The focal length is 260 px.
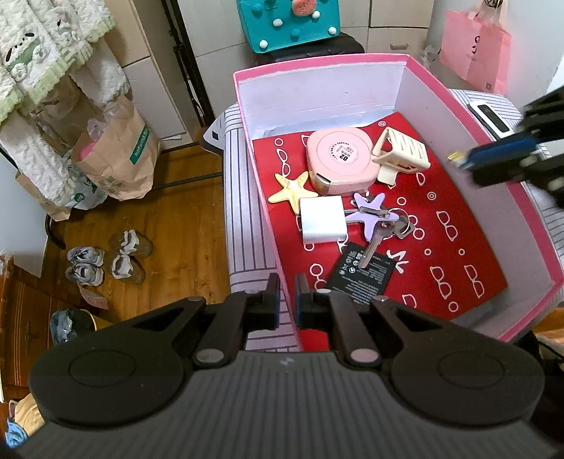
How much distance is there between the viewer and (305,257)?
242mm

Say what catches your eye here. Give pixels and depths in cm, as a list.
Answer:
- striped tablecloth (240, 197): 28.5 cm
- pink tape measure (340, 160): 25.4 cm
- white charger (323, 218): 23.7 cm
- yellow starfish (293, 190): 26.5 cm
- black flat battery (360, 274): 21.7 cm
- cream hair clip (402, 149): 22.2 cm

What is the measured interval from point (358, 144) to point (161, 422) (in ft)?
0.896

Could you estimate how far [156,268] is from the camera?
3.162 feet

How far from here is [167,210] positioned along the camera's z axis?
1081 mm

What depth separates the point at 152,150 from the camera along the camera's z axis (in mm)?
945

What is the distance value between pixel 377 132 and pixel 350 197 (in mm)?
106

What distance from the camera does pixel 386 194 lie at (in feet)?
0.855

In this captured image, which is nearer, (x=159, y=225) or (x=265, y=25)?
(x=265, y=25)

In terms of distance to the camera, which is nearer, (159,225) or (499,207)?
(499,207)

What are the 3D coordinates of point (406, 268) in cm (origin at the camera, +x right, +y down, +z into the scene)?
(11.0, 4.5, 22.0)

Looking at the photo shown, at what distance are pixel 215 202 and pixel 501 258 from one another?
1.024 meters

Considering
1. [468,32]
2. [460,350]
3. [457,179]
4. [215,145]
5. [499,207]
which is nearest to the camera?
[460,350]

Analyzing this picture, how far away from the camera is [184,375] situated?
51 mm

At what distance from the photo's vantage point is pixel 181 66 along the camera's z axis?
3.274 ft

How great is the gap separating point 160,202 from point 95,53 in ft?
2.375

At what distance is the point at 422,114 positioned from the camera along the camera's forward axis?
0.258 m

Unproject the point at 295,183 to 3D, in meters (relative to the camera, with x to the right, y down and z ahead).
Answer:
(0.010, -0.036, 0.268)
